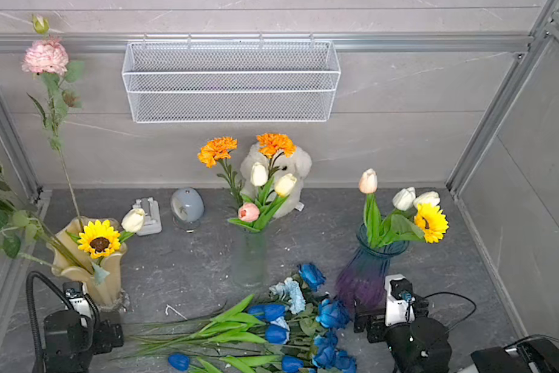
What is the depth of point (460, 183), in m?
1.236
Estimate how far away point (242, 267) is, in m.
0.985
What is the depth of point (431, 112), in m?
1.098
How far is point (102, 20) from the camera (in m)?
0.913
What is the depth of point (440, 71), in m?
1.017
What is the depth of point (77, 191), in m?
1.234
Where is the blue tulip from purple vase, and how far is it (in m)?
(237, 328), 0.878 m
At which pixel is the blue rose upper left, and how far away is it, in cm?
(226, 370), 90.2 cm
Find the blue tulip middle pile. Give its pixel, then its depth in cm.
(290, 364), 86.5 cm
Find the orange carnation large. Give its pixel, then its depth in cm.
(271, 144), 82.9 cm
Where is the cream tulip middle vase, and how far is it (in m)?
(258, 175), 0.830 m
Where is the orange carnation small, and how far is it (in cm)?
(219, 149), 80.9 cm
